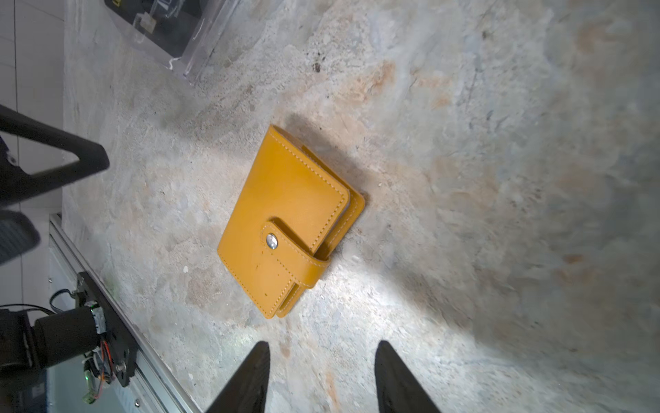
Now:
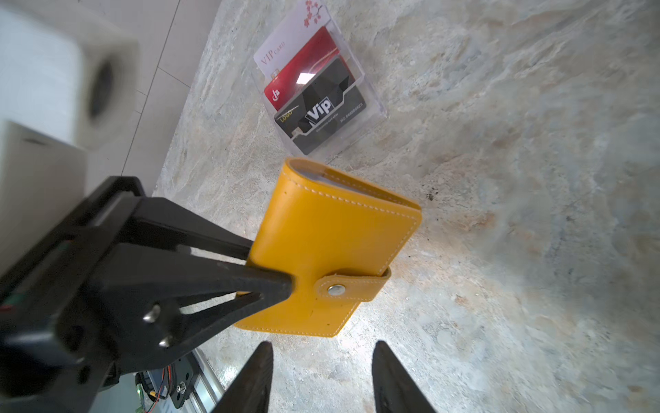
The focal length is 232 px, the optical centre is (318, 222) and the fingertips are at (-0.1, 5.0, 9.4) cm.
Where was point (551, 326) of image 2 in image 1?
[467, 201]
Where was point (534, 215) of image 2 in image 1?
[440, 47]
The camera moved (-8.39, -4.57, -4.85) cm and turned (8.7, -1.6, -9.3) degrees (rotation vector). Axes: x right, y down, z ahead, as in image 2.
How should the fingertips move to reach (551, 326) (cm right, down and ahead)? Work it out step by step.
Match in image 1: (467, 201)
Lens distortion: small
With the camera's turn undone = (467, 201) rotated by (-8.7, 1.6, 9.3) degrees = (476, 262)
Shift in x = 476 - 551 = -75 px
Pixels from centre = 476 - 318 = 158 px
Depth = (focal length × move right - pixels from centre × move ahead) / shift = (232 × (-8.39) - 158 × (-4.85)) / (-75) = (-1946.48 - (-766.3)) / (-75) = -1180.18 / (-75) = 15.7 cm
Right of the camera ≈ 15.8 cm
Down from the camera ≈ 6.5 cm
From the fingertips = (right, down, depth) - fingertips = (15.8, 6.5, 15.7) - (-0.1, 5.0, 9.4) = (15.9, 1.5, 6.3) cm
Would the fingertips close on that exact spot? no
